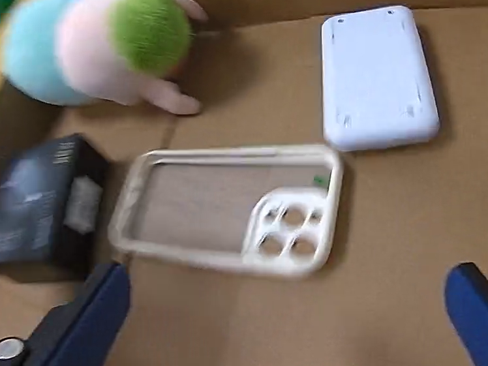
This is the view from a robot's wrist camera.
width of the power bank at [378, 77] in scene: 6.2 centimetres
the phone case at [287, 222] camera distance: 21.3 centimetres
